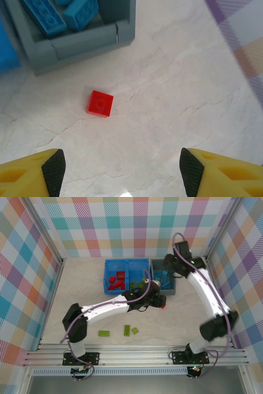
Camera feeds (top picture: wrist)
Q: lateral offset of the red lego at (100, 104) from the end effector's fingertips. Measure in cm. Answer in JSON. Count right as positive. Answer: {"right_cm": -3.0}
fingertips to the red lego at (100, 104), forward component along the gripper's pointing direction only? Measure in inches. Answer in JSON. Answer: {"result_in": 5.7}
